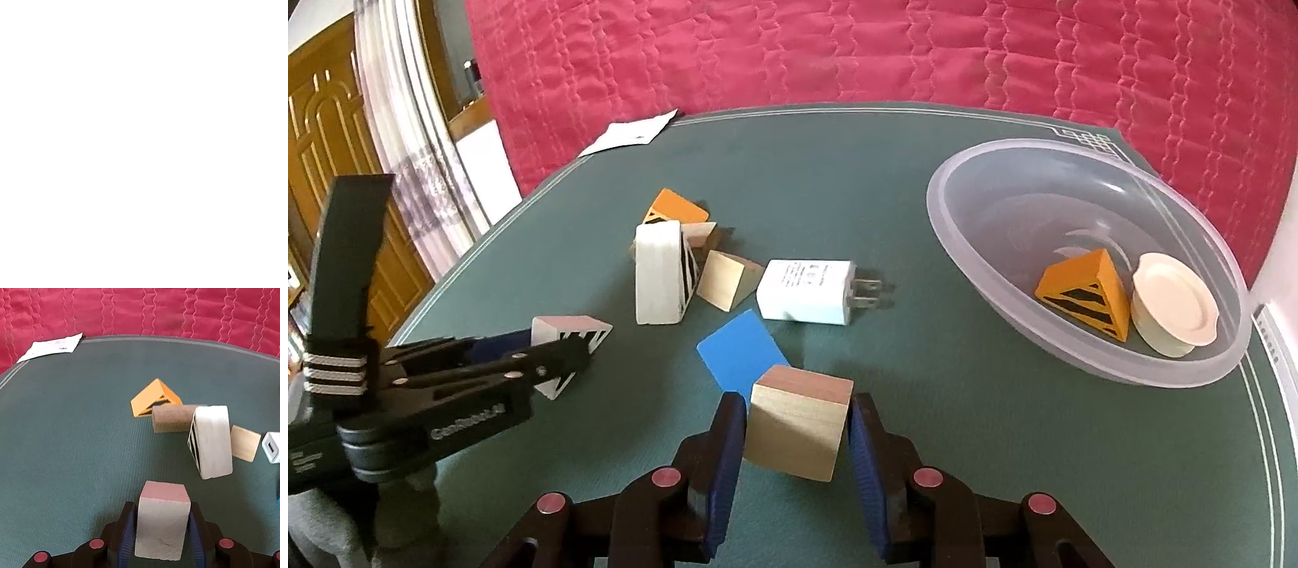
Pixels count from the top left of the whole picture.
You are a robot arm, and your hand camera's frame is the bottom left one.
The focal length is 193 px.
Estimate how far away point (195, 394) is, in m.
0.23
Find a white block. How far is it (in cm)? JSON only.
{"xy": [160, 526], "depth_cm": 10.5}
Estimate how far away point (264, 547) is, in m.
0.12
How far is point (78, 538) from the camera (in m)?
0.11
